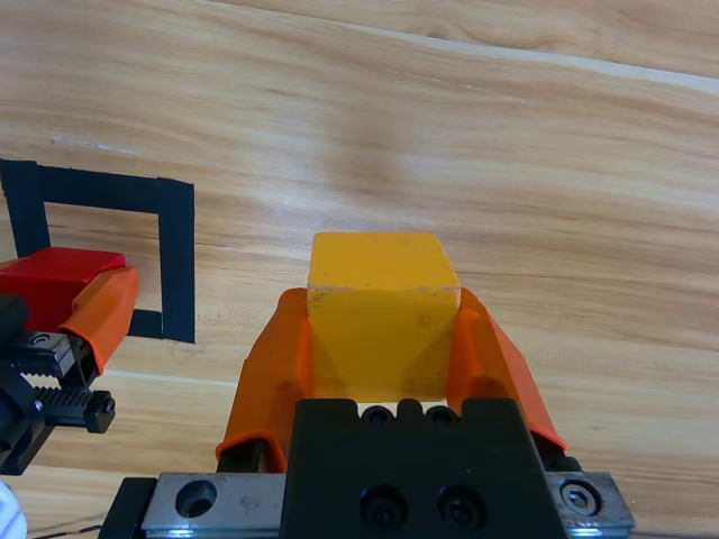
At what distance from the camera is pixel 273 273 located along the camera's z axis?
26.0 cm

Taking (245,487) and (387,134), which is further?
(387,134)

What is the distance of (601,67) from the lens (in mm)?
219

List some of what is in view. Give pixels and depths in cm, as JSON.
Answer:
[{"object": "yellow cube", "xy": [383, 309], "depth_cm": 12.0}, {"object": "square", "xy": [176, 259], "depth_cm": 25.6}]

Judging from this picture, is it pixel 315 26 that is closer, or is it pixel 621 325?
pixel 315 26

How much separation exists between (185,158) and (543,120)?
189 millimetres

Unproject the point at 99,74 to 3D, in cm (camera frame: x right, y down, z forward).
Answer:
(-12.8, -10.1, 21.5)

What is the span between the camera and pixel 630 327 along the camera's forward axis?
0.282m

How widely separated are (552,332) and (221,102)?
0.238m

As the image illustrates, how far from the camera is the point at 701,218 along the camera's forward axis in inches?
9.95

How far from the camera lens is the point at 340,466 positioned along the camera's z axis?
69 millimetres

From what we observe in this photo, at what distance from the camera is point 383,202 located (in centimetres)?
24.5

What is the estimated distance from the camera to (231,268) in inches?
10.19

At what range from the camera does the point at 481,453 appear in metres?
0.071

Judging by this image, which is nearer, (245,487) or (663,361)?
(245,487)

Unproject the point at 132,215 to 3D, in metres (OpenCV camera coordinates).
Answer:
(-0.127, -0.036, 0.244)

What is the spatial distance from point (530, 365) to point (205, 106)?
251 mm

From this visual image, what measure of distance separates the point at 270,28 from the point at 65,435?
0.978ft
